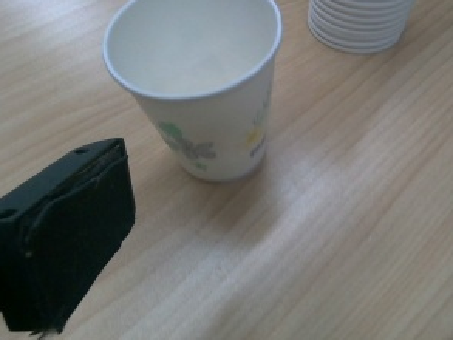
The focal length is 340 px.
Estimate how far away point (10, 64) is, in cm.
23.6
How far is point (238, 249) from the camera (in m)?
0.17
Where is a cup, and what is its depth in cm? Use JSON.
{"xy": [194, 36], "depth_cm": 16.7}
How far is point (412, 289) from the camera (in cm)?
15.4
